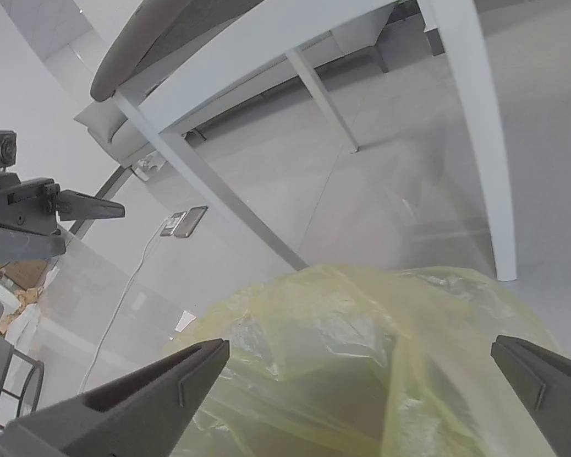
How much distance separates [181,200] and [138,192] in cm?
106.0

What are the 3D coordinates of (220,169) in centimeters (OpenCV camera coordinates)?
(-29.2, -25.4, 126.8)

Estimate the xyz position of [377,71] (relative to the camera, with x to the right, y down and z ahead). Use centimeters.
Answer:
(33.7, -61.2, 96.7)

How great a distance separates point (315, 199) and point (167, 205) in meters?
0.967

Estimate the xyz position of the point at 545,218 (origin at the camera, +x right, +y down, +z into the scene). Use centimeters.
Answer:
(36.8, -0.6, 30.0)

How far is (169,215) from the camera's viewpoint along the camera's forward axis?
1.283 metres

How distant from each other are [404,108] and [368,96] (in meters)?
0.220

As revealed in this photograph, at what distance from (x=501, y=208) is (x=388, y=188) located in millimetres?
346

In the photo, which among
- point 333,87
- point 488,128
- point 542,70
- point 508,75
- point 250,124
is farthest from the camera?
point 250,124

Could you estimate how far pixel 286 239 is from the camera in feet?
2.158

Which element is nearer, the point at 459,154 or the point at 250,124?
the point at 459,154

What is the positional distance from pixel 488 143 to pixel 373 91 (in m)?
0.821

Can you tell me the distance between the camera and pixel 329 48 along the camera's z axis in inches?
35.42

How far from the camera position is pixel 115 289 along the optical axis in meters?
1.172

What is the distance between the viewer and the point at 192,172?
366 mm

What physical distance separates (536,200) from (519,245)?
89 millimetres

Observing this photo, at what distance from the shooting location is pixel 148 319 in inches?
33.26

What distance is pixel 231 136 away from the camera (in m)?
1.509

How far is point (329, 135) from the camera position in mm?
850

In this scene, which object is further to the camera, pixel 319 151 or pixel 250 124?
pixel 250 124

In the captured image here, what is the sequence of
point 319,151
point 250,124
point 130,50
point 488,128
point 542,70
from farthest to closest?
point 250,124, point 319,151, point 542,70, point 130,50, point 488,128

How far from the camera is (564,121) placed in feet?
1.131
